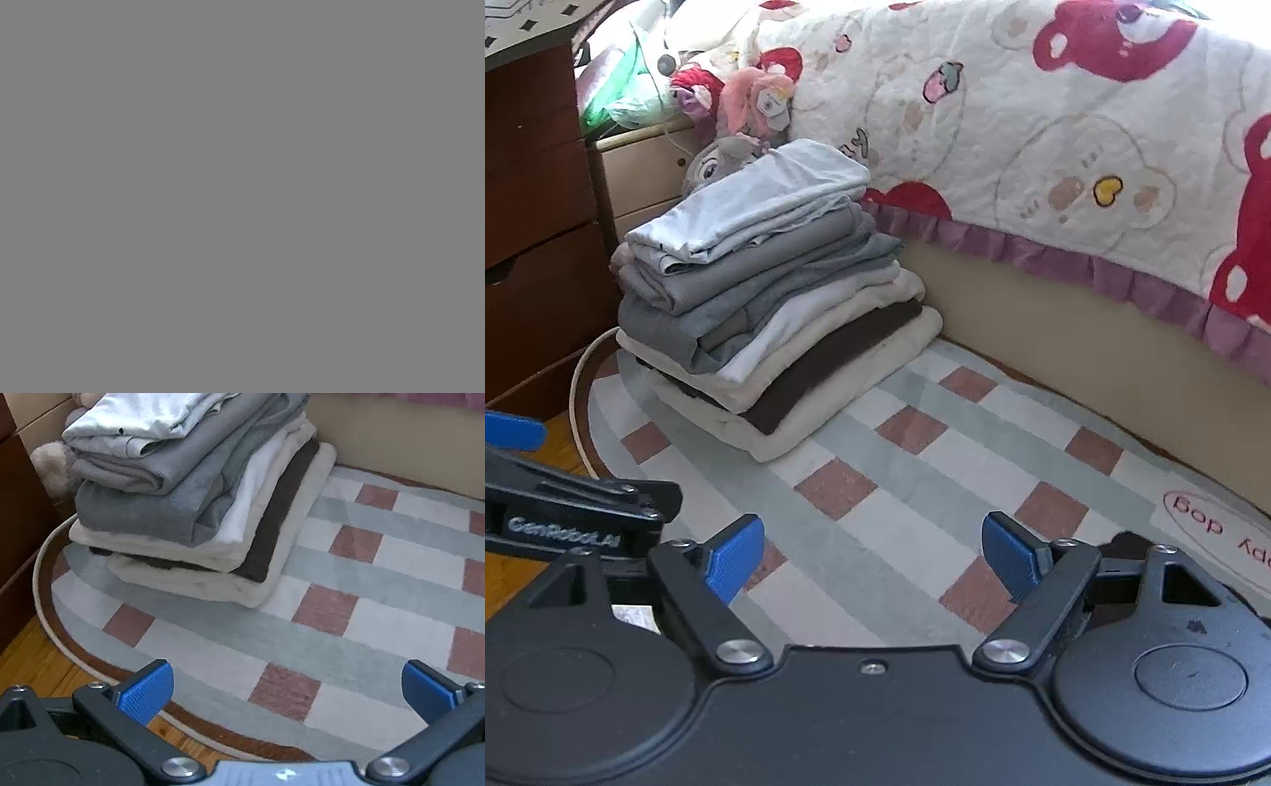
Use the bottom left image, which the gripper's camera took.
lens-to-rug seen at column 375, row 581 distance (centimeters)	44.1
the spot at pixel column 205, row 591 distance to camera (centimeters)	46.7
viewer distance to the spot at pixel column 164, row 608 (centimeters)	46.9
camera depth of the spot at pixel column 460, row 751 (centimeters)	5.6
the spot at pixel column 400, row 618 depth from viewpoint (centimeters)	39.7
